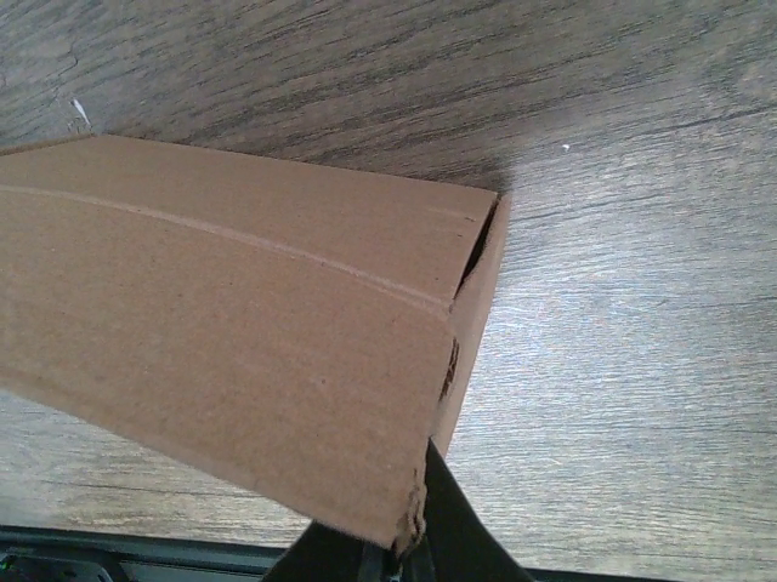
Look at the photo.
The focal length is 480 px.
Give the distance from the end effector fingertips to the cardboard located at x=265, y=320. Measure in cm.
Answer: about 3.9 cm
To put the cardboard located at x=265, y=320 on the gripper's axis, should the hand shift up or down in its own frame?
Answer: up
